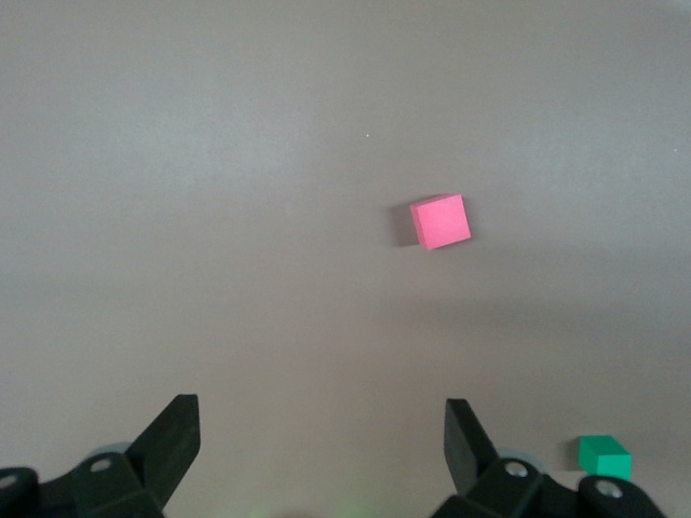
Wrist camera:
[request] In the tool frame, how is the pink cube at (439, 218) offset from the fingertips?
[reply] It's 128 millimetres right, 87 millimetres up and 390 millimetres forward in the gripper's frame.
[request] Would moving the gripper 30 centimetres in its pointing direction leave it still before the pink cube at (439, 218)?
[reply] Yes.
